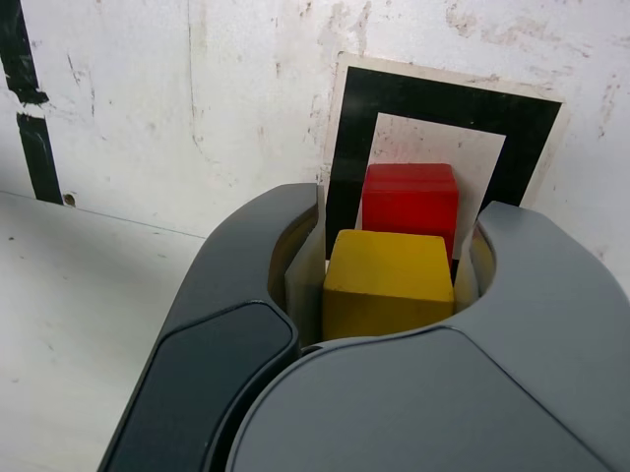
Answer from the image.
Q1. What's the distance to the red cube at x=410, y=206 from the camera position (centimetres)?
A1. 16.1 centimetres

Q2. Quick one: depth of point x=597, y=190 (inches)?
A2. 7.2 inches

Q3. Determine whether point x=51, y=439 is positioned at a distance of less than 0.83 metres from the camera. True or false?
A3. True

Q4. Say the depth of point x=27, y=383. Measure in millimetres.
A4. 351 millimetres

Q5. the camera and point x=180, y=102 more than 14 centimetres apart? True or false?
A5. True

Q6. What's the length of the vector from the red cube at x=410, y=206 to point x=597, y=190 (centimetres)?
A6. 9.9 centimetres

